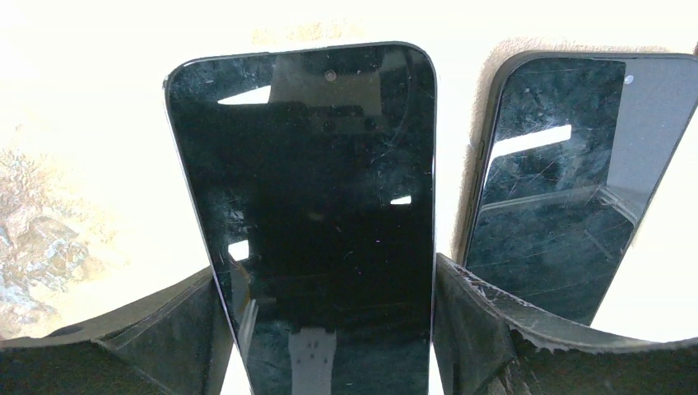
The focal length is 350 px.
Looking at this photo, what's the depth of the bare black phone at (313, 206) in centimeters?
About 10.9 cm.

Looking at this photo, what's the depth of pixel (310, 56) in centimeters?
About 9.6 cm.

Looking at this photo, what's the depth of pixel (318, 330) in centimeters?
About 12.9 cm.

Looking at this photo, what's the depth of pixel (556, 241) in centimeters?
About 14.7 cm.

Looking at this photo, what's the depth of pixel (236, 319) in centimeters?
About 12.6 cm.

